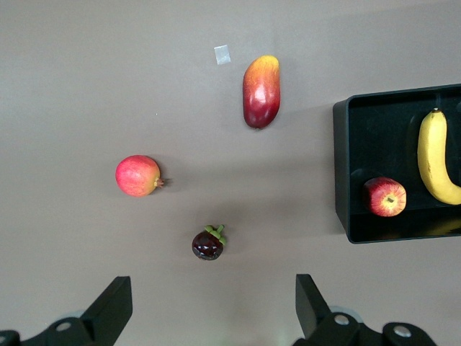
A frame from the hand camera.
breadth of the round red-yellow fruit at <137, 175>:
0.078 metres.
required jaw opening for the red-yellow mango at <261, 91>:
0.062 metres.
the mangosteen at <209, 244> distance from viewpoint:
0.531 metres.
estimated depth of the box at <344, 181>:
0.457 metres.
